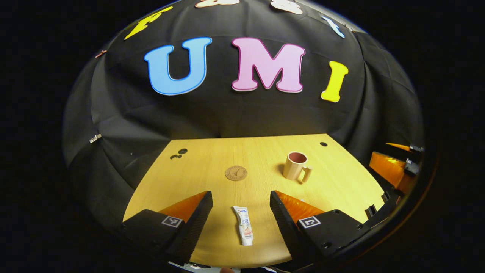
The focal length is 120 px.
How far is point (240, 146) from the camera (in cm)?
65.8
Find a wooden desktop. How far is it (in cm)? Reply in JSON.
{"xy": [211, 167], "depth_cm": 51.4}
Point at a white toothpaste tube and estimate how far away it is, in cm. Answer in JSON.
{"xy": [244, 224], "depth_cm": 26.3}
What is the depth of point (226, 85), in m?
0.490
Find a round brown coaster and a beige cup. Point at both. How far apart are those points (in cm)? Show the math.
Round brown coaster: at (235, 173), depth ≈ 48.6 cm
Beige cup: at (295, 165), depth ≈ 39.5 cm
Gap across the image ≈ 22.5 cm
Depth gap = 48.6 - 39.5 = 9.1 cm
Distance = √(gap across the image² + depth gap²) = √(22.5² + 9.1²) = 24.3 cm
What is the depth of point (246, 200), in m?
0.365
